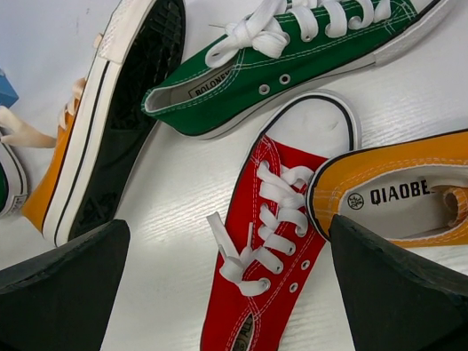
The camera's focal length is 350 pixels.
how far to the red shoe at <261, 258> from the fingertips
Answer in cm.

9.3 centimeters.

